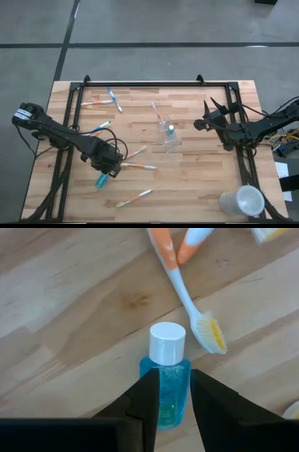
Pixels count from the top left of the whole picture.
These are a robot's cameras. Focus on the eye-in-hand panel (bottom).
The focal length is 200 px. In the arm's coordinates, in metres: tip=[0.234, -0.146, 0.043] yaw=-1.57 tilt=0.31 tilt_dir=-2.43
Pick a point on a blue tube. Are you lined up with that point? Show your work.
Blue tube: at (166, 377)
Where the gripper would land: (168, 360)
Gap right in the image ≈ -0.002 m
Gap up in the image ≈ -0.010 m
Image right, in the arm's axes = (cos(yaw), sin(yaw)) = (cos(-1.57), sin(-1.57)) = (0.001, -1.000)
Image up, in the arm's axes = (-sin(yaw), cos(yaw)) = (1.000, 0.001)
Move = gap right * image right + gap up * image up = -0.002 * (0.001, -1.000) + (-0.010) * (1.000, 0.001) = (-0.010, 0.002) m
Goal = tip + move = (0.234, -0.146) + (-0.010, 0.002) = (0.224, -0.144) m
Distance to move = sqrt((-0.010)^2 + 0.002^2) = 0.010 m
Lined up (within 0.02 m)? 0.010 < 0.02, so yes
